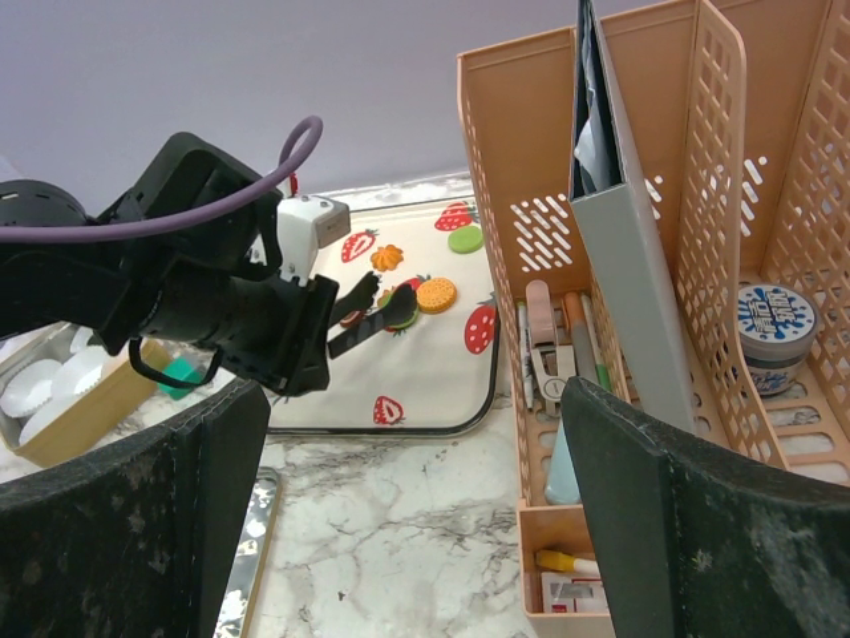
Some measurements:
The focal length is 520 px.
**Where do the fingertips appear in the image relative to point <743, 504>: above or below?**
above

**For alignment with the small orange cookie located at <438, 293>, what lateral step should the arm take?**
1.9 cm to the right

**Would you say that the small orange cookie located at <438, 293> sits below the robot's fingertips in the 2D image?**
no

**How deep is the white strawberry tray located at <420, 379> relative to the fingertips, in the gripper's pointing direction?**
21.8 cm

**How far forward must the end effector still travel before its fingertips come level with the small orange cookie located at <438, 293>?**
32.8 cm

